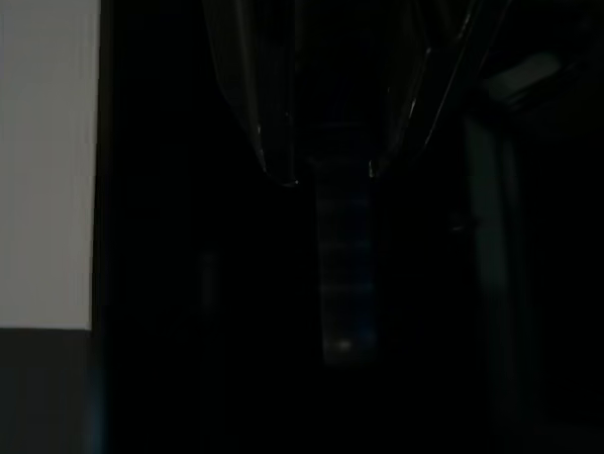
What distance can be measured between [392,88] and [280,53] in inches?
1.02

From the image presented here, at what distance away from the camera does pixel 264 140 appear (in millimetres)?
73

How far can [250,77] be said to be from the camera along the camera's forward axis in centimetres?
6.4

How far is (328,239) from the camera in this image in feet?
0.286

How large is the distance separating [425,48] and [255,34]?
1.02 inches

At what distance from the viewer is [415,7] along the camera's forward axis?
61mm

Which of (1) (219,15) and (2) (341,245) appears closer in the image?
(1) (219,15)

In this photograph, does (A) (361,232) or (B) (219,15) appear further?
(A) (361,232)

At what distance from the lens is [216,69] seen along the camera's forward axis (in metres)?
0.067

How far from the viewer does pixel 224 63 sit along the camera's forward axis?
0.213 ft

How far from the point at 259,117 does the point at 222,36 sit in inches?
0.55

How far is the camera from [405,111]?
74mm

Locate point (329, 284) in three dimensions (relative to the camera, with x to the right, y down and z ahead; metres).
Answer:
(0.006, 0.012, 0.087)

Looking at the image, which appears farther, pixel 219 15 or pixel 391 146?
pixel 391 146

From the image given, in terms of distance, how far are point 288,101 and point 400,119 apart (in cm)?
2.3

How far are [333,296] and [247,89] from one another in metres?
0.045

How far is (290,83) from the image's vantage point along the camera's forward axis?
6.5cm

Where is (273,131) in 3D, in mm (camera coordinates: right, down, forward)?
(-5, -17, 71)

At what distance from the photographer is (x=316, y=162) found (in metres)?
0.088

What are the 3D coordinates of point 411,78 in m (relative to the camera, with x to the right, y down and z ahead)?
(0.018, -0.025, 0.068)
